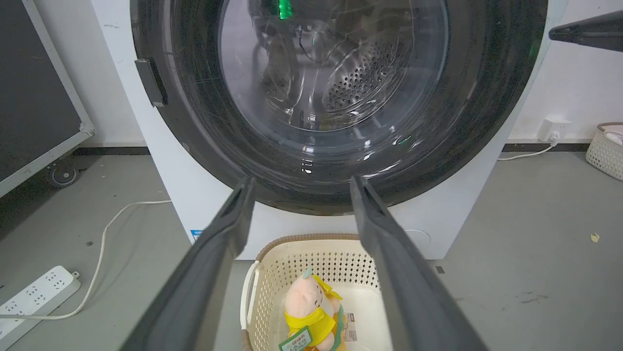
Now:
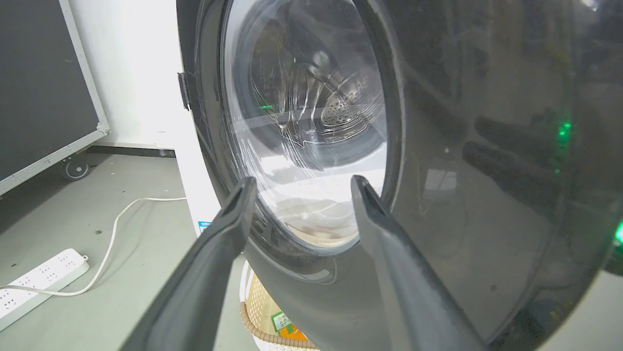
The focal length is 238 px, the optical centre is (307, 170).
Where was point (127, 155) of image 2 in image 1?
[117, 155]
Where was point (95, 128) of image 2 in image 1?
[78, 130]
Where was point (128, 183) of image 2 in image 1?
[119, 186]
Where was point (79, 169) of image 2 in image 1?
[66, 175]
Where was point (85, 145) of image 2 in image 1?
[69, 148]
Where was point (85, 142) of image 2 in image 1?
[68, 145]
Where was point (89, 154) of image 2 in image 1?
[77, 157]
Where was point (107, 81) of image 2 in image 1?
[84, 77]
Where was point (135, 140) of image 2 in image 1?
[123, 138]
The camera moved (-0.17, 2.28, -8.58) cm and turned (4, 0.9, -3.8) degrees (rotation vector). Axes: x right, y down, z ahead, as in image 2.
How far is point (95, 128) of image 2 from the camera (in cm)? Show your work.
Match in image 1: (78, 130)
Lens distortion: too large to triangulate
Depth by eye ≈ 97.8 cm
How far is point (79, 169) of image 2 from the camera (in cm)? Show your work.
Match in image 1: (66, 175)
Lens distortion: too large to triangulate
Depth by eye ≈ 97.7 cm
